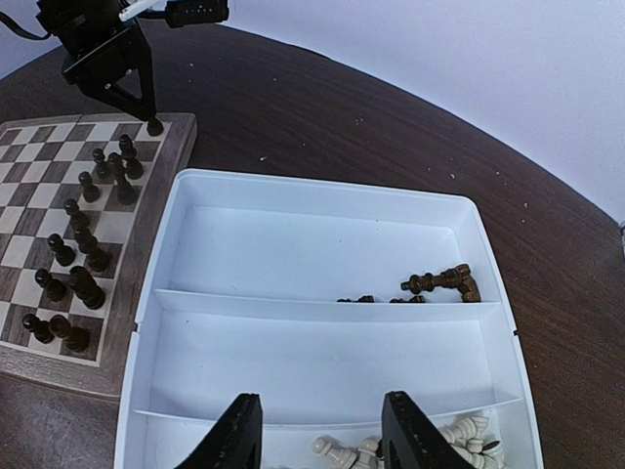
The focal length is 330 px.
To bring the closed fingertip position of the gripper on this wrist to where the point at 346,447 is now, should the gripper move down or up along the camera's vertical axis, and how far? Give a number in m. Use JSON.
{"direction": "down", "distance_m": 0.086}

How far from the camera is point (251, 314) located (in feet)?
0.744

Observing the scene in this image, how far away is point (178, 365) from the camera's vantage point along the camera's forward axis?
7.83 inches

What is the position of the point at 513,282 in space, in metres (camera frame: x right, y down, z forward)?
(0.200, 0.052, 0.296)

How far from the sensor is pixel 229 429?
0.070m

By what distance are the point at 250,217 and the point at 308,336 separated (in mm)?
115

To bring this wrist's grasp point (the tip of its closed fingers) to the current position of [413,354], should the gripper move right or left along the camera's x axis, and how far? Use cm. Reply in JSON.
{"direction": "right", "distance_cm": 7.2}

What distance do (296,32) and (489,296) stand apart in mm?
553

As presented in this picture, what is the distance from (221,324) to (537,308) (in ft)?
0.982

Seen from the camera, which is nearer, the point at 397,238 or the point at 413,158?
the point at 397,238

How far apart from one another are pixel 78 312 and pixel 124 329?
0.131 ft

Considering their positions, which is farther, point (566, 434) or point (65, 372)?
point (566, 434)

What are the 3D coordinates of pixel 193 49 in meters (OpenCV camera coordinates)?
(-0.212, -0.314, 0.485)

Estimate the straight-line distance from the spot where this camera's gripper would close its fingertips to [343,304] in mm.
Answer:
130

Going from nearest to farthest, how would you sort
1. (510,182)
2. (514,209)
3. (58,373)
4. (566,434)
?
(58,373), (566,434), (514,209), (510,182)

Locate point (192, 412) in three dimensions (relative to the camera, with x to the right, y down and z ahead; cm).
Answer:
(-8.1, 11.7, 18.3)

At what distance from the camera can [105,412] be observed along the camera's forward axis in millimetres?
170

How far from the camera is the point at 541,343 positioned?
25.7 cm

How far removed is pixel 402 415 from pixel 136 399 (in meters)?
0.160

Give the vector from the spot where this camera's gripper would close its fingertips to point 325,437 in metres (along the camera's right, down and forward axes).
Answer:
(0.004, 0.078, 0.095)

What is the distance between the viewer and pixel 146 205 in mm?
248

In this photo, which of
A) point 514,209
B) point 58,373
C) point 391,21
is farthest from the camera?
point 391,21

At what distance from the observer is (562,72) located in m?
0.363

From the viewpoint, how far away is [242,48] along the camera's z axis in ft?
1.650

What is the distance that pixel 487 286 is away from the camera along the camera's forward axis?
0.253m

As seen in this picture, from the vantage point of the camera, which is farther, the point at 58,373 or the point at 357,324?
the point at 357,324

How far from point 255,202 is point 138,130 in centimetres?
15.7
